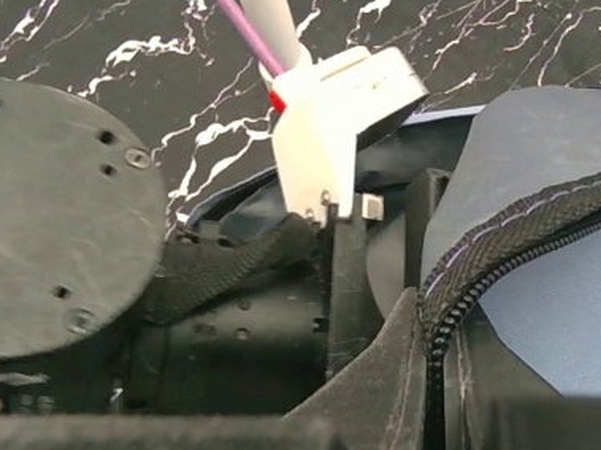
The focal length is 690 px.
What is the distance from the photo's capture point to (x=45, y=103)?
0.511 feet

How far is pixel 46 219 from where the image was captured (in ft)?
0.48

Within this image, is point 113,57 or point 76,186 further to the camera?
point 113,57

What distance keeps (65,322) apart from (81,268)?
1.1 cm

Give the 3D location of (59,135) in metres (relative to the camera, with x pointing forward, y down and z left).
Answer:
(0.153, -0.018, 0.048)

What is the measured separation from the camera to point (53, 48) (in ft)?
1.86

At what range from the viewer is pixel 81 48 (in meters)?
0.56

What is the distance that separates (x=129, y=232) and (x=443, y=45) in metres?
0.40

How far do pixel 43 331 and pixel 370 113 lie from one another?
145 millimetres

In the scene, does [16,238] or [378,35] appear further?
[378,35]

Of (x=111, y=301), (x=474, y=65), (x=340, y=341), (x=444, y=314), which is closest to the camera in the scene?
(x=444, y=314)

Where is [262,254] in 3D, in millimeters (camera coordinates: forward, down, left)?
(219, 9, 11)

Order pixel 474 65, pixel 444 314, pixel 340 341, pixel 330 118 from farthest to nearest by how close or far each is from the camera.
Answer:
pixel 474 65
pixel 330 118
pixel 340 341
pixel 444 314

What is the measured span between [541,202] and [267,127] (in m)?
0.38

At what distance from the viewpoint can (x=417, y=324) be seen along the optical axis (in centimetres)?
11.6

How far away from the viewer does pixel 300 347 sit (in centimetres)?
20.9

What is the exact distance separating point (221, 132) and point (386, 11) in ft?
0.50

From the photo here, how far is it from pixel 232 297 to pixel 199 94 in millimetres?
332

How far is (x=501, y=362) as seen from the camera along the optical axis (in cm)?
9.6

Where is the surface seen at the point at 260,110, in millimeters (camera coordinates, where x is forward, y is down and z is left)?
(501, -81, 26)

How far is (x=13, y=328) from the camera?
13.6 cm

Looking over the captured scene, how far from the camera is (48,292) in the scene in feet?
0.46

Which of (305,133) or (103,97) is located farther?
(103,97)
